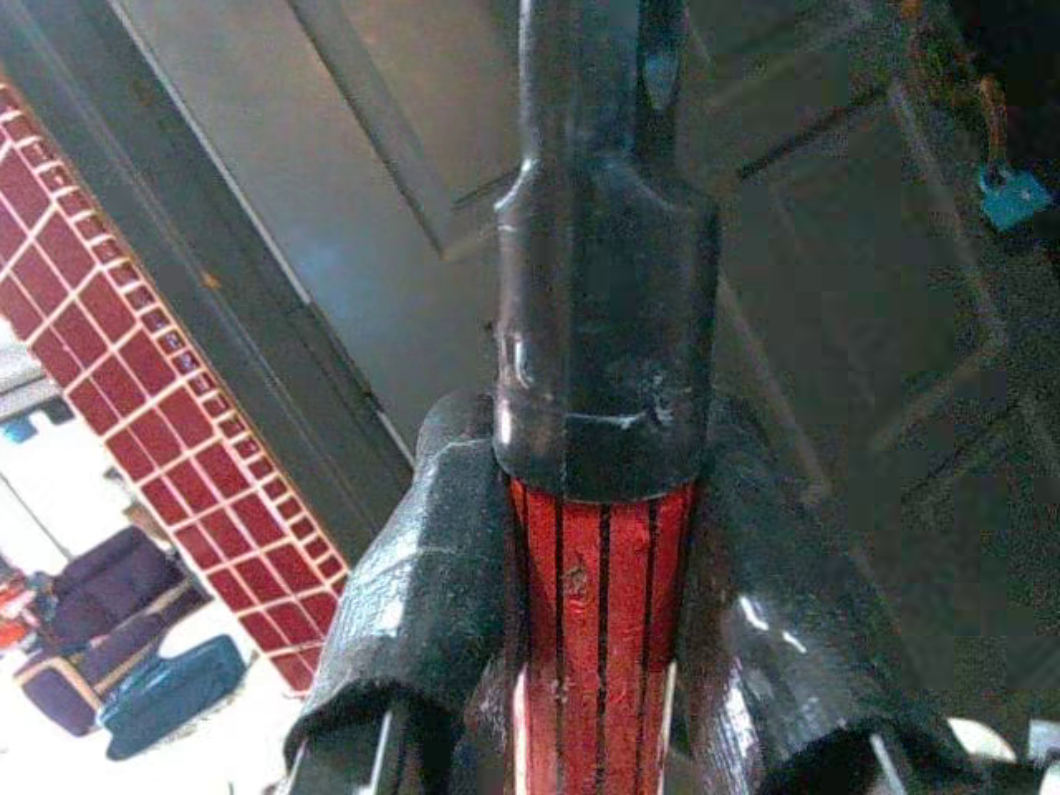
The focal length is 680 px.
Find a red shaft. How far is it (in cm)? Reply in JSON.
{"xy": [602, 563], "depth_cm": 7.0}
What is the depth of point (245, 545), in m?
0.62
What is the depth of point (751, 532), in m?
0.06
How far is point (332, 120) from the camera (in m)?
0.59
